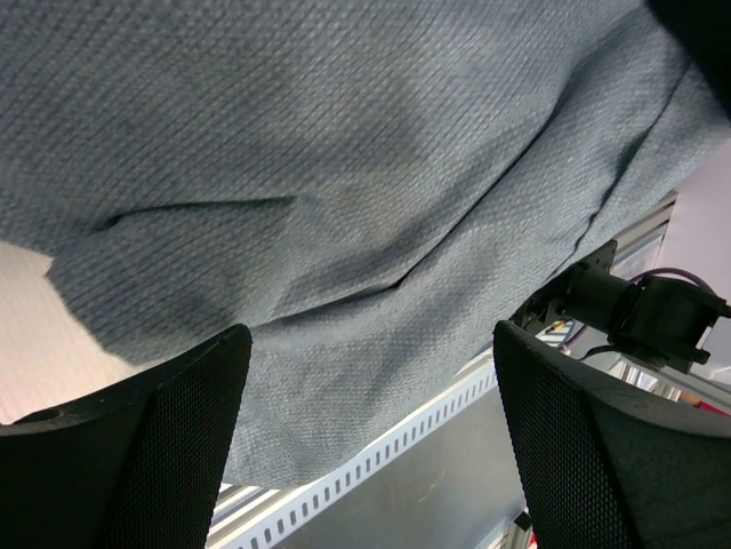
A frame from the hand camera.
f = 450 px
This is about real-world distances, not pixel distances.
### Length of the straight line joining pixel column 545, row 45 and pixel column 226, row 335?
approx. 144 mm

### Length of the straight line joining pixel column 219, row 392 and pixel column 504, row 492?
approx. 675 mm

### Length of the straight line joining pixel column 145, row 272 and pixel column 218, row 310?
approx. 25 mm

